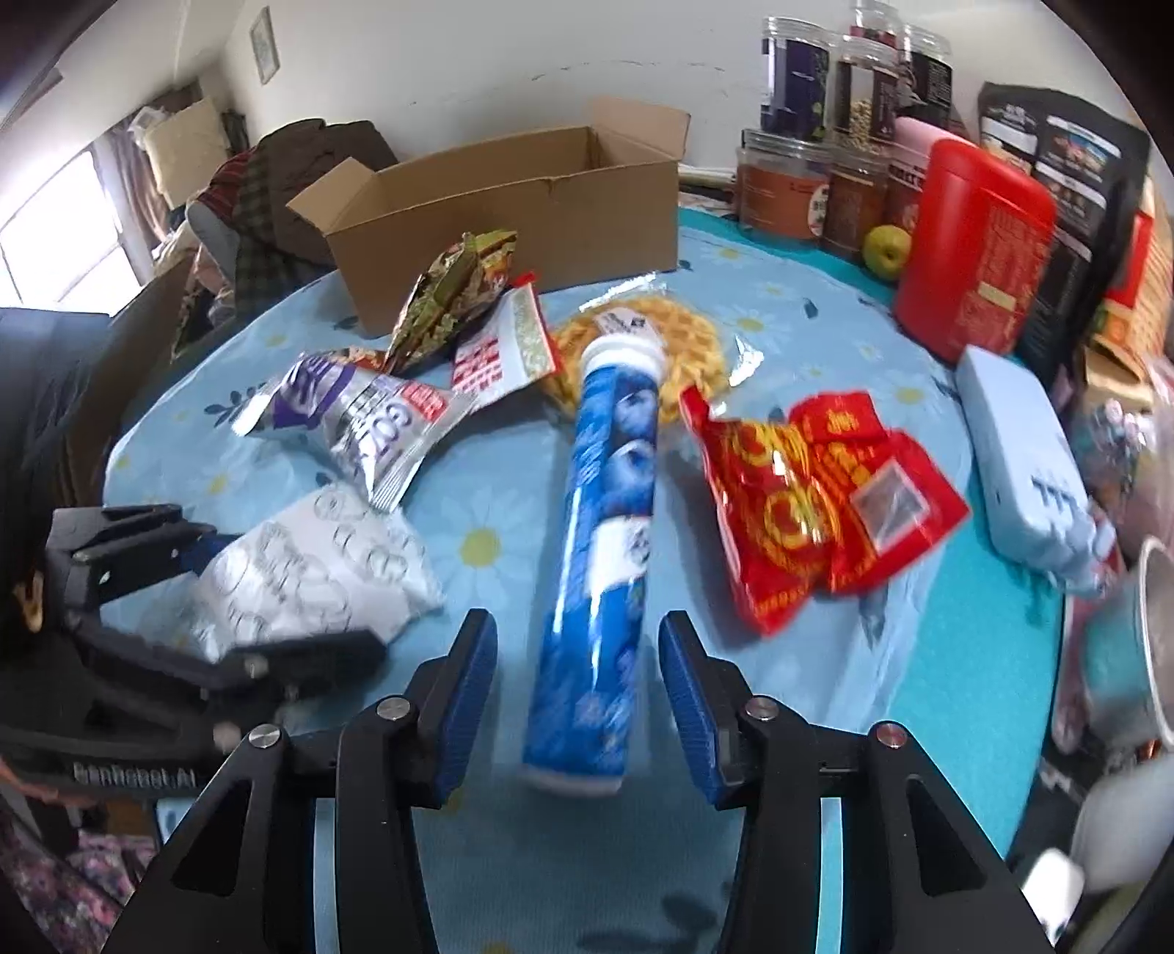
(1) closer to camera: the small red packet seen at (825, 498) or the cardboard box seen at (588, 197)?
Solution: small red packet
(2) Is the blue tube more than 5.2 centimetres in width?
Solution: no
(3) Tell me the distance from the viewpoint to the blue tube. (in cm) Round it.
Solution: 10
